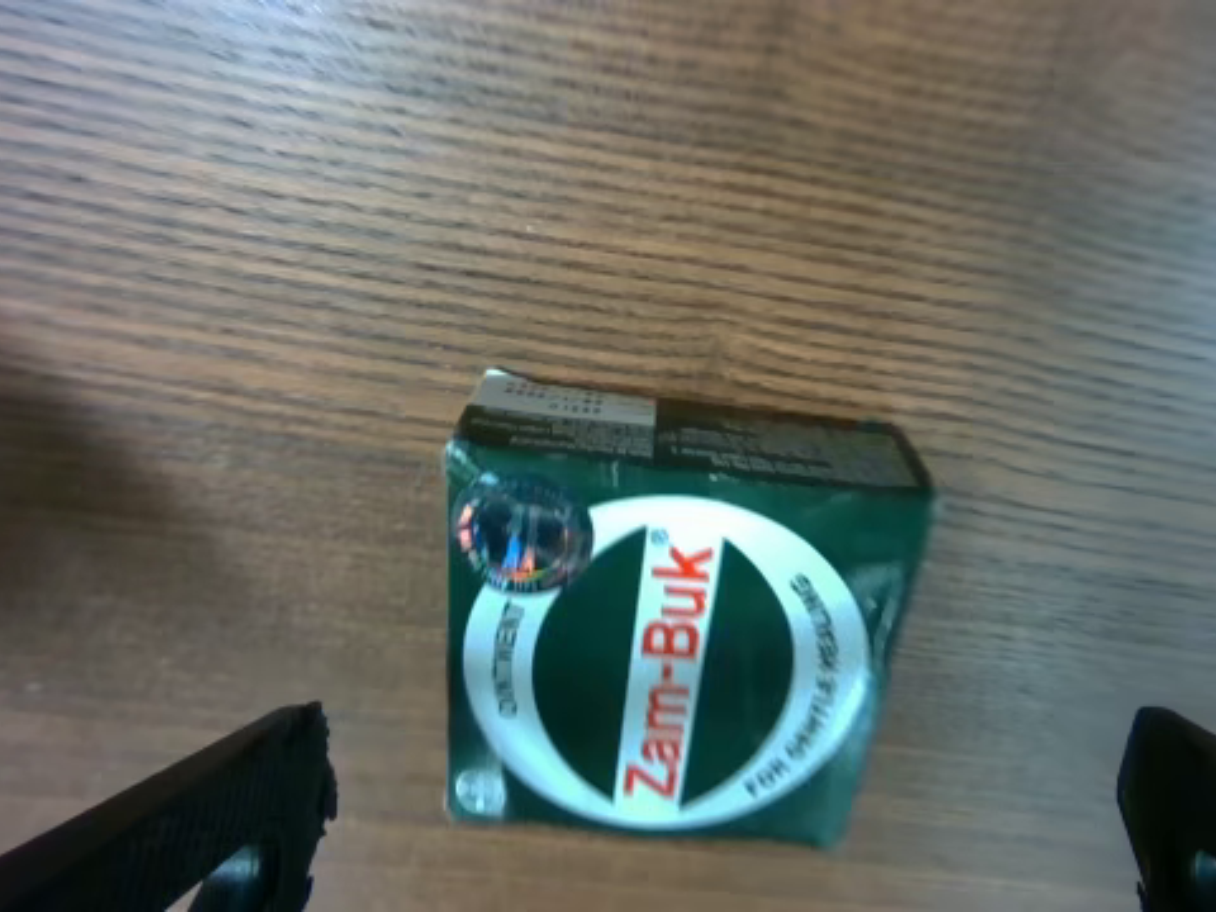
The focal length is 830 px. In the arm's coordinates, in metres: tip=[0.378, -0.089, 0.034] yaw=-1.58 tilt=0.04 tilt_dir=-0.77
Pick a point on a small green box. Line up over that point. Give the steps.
Small green box: at (687, 535)
Spot straight below the gripper: (722, 650)
Offset right in the picture: about -0.005 m
Offset up in the picture: about 0.017 m
Picture right, in the arm's axes = (cos(yaw), sin(yaw)) = (cos(-1.58), sin(-1.58)) = (-0.009, -1.000)
Picture up, in the arm's axes = (-sin(yaw), cos(yaw)) = (1.000, -0.009)
Move = offset right * picture right + offset up * picture up = -0.005 * (-0.009, -1.000) + 0.017 * (1.000, -0.009) = (0.017, 0.005) m
Goal = tip + move = (0.378, -0.089) + (0.017, 0.005) = (0.395, -0.084) m
Length of the move = sqrt(0.017^2 + 0.005^2) = 0.018 m
Lined up before the move (within 0.02 m)? 0.018 < 0.02, so yes
